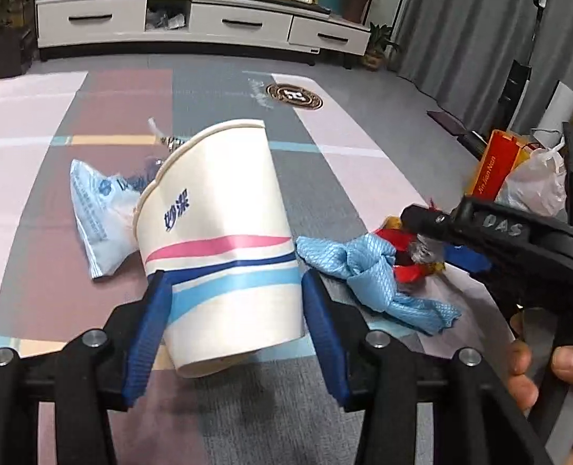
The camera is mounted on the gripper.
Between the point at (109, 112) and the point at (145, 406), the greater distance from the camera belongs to the point at (109, 112).
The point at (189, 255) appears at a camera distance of 4.6 inches.
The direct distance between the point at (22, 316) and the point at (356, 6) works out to 94.8 inches.
